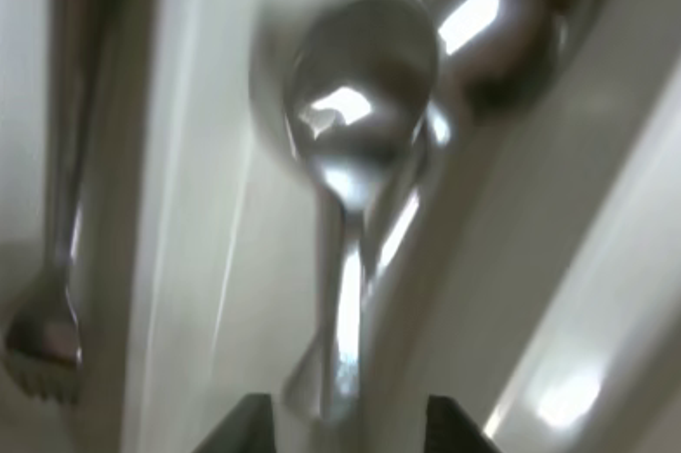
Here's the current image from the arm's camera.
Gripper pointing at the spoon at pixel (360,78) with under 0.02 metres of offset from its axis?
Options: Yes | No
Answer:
No
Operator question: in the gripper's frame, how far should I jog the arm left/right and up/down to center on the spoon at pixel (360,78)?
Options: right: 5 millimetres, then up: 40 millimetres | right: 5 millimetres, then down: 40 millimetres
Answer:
right: 5 millimetres, then up: 40 millimetres
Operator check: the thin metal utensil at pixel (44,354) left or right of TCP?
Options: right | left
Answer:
left
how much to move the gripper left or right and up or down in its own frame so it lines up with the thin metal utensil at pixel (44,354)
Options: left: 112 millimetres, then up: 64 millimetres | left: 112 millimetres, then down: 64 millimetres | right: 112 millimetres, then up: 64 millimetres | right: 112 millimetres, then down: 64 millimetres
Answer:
left: 112 millimetres, then down: 64 millimetres
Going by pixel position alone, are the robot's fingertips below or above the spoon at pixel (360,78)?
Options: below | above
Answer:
below
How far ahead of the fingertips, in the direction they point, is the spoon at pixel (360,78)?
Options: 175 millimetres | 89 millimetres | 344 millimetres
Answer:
89 millimetres
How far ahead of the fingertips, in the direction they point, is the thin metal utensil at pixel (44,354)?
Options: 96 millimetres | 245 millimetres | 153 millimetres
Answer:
96 millimetres
